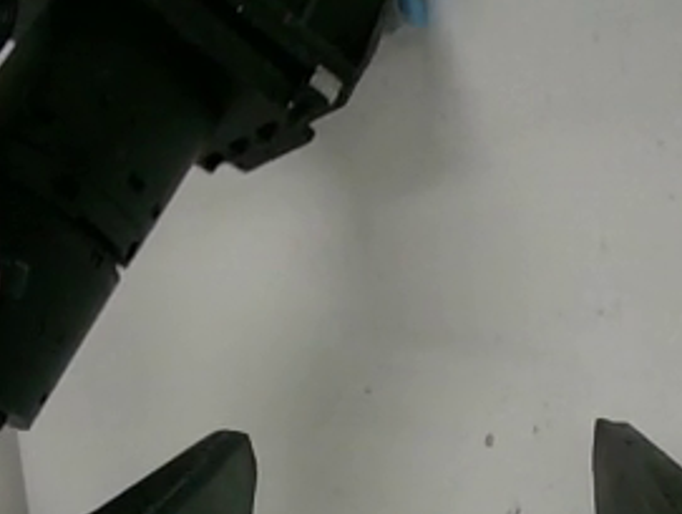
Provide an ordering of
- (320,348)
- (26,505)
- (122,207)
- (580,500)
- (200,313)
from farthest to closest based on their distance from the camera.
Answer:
(26,505)
(200,313)
(320,348)
(580,500)
(122,207)

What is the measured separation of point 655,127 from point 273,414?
25.4cm

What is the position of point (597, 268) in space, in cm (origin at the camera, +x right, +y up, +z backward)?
(7.8, -0.3, -29.7)

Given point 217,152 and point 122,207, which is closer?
point 122,207

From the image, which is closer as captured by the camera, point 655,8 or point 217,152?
point 655,8

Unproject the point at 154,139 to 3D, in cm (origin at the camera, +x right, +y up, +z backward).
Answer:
(-4.9, 3.1, -27.4)

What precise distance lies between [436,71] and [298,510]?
220mm

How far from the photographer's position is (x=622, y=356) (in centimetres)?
29.2

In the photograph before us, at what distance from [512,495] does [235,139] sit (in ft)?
0.499

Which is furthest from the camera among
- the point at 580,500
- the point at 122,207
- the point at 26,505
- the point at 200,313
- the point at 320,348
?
the point at 26,505

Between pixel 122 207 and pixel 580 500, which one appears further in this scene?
pixel 580 500

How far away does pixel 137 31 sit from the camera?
10.64 inches

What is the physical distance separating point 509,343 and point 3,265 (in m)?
0.164

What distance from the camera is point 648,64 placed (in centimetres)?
27.3

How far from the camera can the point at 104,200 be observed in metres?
0.262

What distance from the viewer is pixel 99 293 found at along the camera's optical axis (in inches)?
10.59

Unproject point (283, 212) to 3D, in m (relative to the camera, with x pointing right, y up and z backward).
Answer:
(-0.024, 0.019, -0.438)

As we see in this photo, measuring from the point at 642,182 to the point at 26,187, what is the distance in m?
0.164

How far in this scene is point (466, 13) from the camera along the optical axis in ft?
1.084

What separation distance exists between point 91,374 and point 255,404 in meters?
0.204

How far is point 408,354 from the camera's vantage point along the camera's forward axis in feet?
1.239

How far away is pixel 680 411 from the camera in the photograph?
0.276 metres

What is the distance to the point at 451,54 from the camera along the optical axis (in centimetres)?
34.0
